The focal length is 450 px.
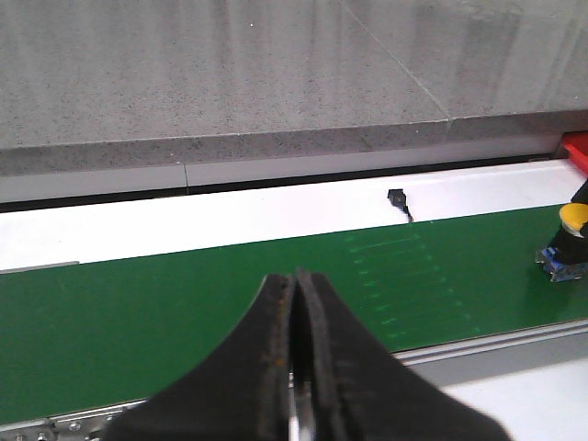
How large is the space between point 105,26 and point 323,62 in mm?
437

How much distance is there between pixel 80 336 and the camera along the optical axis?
373 millimetres

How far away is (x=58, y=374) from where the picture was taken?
0.347 metres

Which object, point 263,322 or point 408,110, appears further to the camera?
point 408,110

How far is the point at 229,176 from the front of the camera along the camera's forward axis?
63.7cm

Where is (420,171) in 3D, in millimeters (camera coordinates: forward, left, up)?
(703, -196, 45)

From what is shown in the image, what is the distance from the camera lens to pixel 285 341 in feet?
0.270

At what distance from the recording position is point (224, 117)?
0.616m

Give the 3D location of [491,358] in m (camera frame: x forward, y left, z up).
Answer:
(0.450, -0.194, -0.157)

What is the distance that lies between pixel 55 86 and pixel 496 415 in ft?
2.256

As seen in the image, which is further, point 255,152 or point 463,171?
point 463,171

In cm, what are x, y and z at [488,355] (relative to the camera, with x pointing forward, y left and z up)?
(45.0, -19.2, -15.4)

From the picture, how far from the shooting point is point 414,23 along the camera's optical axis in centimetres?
98.1

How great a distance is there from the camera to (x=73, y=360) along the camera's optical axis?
14.02 inches

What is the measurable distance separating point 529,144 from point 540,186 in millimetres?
74

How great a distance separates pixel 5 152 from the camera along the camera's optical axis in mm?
538

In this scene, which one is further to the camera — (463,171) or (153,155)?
(463,171)

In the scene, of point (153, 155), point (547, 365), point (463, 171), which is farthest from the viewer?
point (463, 171)

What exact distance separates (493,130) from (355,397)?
2.227 ft

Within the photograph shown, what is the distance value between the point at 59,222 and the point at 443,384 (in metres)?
0.487

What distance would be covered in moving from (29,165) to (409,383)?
60.0cm

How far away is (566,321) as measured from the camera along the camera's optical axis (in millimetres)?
401

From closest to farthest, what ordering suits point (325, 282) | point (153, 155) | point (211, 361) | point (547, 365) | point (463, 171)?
point (211, 361) < point (325, 282) < point (547, 365) < point (153, 155) < point (463, 171)
